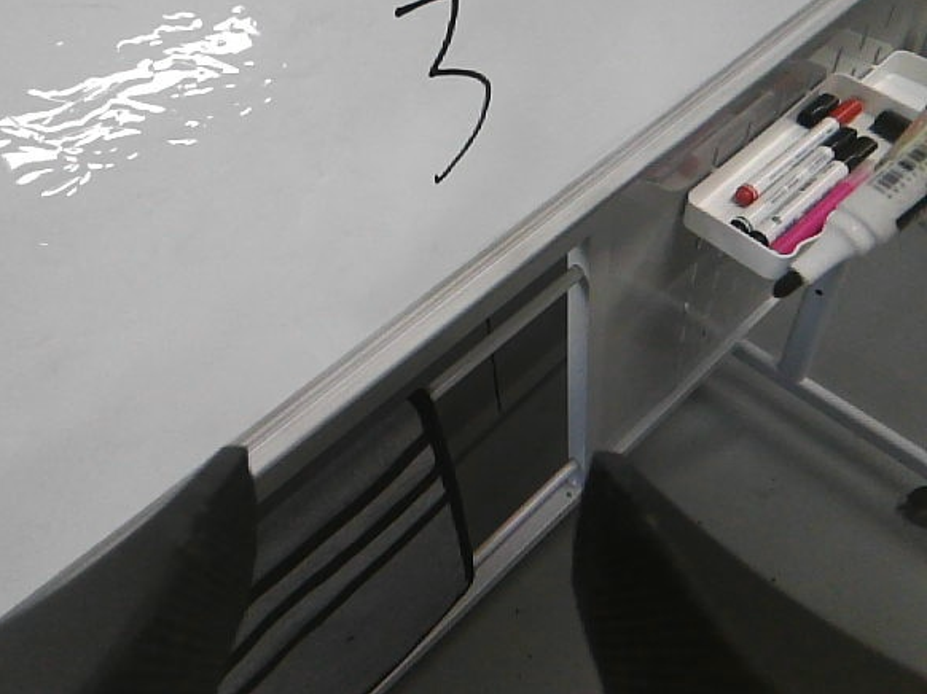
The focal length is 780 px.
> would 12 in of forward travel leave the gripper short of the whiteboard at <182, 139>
no
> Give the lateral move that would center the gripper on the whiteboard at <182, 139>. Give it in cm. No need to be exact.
Estimate: 9 cm to the left.
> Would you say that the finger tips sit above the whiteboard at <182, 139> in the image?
No.
